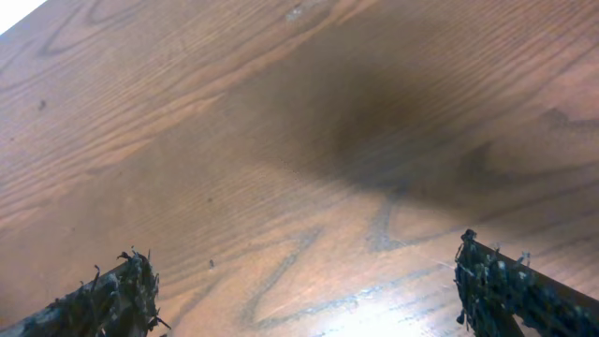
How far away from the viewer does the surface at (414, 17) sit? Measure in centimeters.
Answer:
It's about 29.9cm away.
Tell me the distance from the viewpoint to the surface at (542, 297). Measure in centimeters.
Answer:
6.3cm, roughly.
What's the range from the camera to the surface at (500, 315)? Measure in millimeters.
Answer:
It's about 70mm away.
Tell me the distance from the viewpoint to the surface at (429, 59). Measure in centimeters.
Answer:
Roughly 28.4cm from the viewpoint.
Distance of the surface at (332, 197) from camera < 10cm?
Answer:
no
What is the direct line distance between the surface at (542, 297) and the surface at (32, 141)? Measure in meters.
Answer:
0.553m
